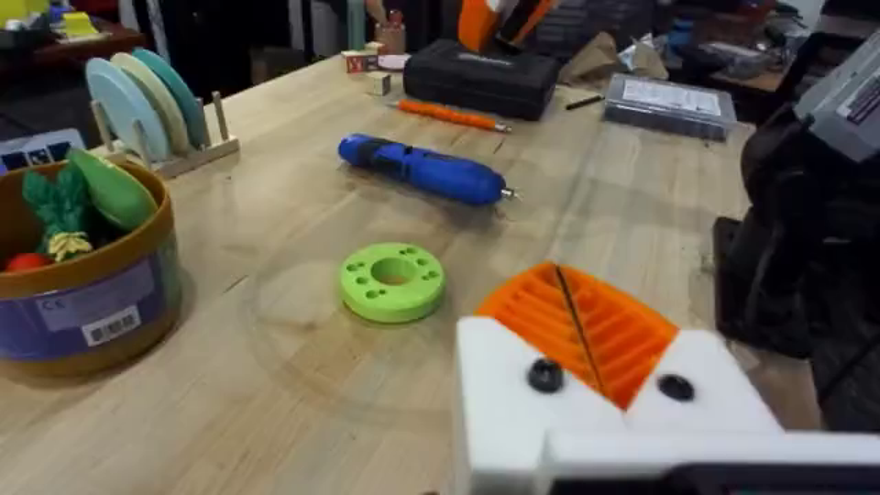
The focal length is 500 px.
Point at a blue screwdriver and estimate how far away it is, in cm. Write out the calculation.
Pixel: (420, 169)
Opposite edges: (419, 190), (430, 150)
Size in pixels = sqrt((430 - 419)^2 + (190 - 150)^2) = 41 px
Actual size ≈ 4.6 cm
Distance from the camera = focal length * actual size / size in pixels = 500 * 4.6 / 41 = 56.1 cm
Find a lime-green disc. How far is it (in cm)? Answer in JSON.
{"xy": [392, 281], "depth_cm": 43.3}
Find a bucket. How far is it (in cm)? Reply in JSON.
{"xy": [96, 294], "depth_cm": 29.9}
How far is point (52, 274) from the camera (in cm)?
27.7
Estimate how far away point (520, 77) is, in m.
0.770
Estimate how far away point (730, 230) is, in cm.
53.4
